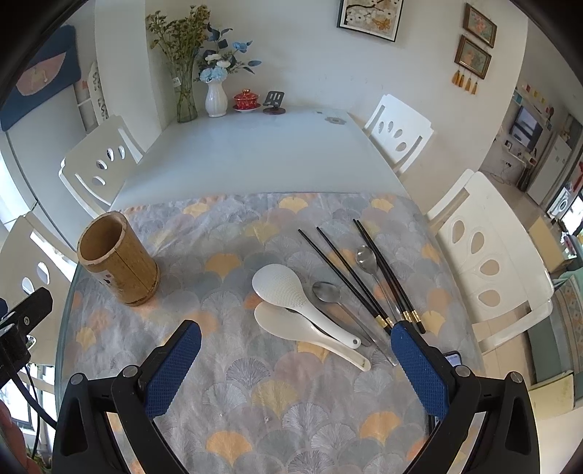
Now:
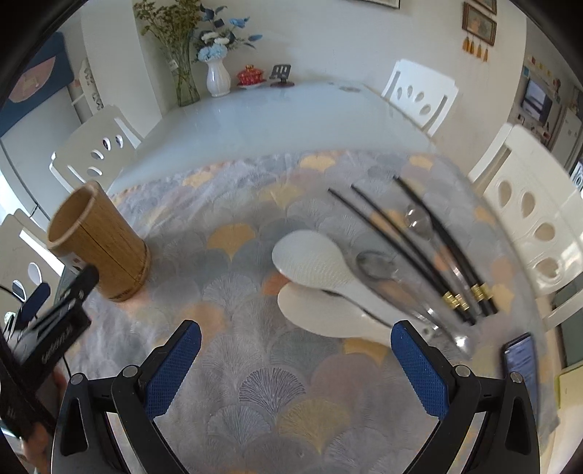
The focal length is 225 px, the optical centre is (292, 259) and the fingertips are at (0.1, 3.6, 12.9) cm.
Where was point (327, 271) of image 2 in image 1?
[289, 295]
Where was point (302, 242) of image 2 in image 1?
[274, 273]
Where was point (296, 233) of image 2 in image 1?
[270, 266]
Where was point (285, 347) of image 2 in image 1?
[258, 344]
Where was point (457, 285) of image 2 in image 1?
[389, 310]
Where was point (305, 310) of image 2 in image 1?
[273, 321]
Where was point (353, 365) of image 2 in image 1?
[303, 360]
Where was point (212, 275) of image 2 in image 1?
[208, 291]
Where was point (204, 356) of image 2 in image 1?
[202, 349]
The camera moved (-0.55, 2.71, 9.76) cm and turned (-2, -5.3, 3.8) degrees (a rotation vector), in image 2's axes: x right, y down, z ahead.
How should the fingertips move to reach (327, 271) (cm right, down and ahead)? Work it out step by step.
In image 1: (289, 295)
Lens distortion: small
Without the rotation = (289, 295) rotated by (2, 5.3, -3.8) degrees = (312, 287)
Shift in y = 287 − 271 = 16 px
Pixels from centre = 287 − 259 = 28 px
Depth = (focal length × move down − pixels from centre × move ahead) ÷ shift = (225 × 2.71 − 28 × 9.76) ÷ 16 = (609.75 − 273.28) ÷ 16 = 336.47 ÷ 16 = 21.0 cm
Right of the camera = (x − centre x) × depth ÷ focal length = (327 − 292) × 21.0 ÷ 225 = 3.3 cm
Down from the camera = (y − centre y) × depth ÷ focal length = (271 − 259) × 21.0 ÷ 225 = 1.1 cm
From the fingertips = (right, down, depth) − fingertips = (3.3, 1.1, 21.0) − (0.1, 3.6, 12.9) = (3.2, -2.5, 8.1) cm
Between the fingers? no
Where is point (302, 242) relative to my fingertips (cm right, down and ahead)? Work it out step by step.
In image 1: (274, 273)
Lens distortion: small
Without the rotation = (274, 273) rotated by (2, 5.3, -3.8) degrees = (296, 266)
Shift in y = 266 − 242 = 24 px
Pixels from centre = 266 − 259 = 7 px
Depth = (focal length × move down − pixels from centre × move ahead) ÷ shift = (225 × 2.71 − 7 × 9.76) ÷ 24 = (609.75 − 68.32) ÷ 24 = 541.43 ÷ 24 = 22.6 cm
Right of the camera = (x − centre x) × depth ÷ focal length = (302 − 292) × 22.6 ÷ 225 = 1.0 cm
Down from the camera = (y − centre y) × depth ÷ focal length = (242 − 259) × 22.6 ÷ 225 = -1.7 cm
From the fingertips = (right, down, depth) − fingertips = (1.0, -1.7, 22.6) − (0.1, 3.6, 12.9) = (0.9, -5.3, 9.7) cm
Between the fingers? no
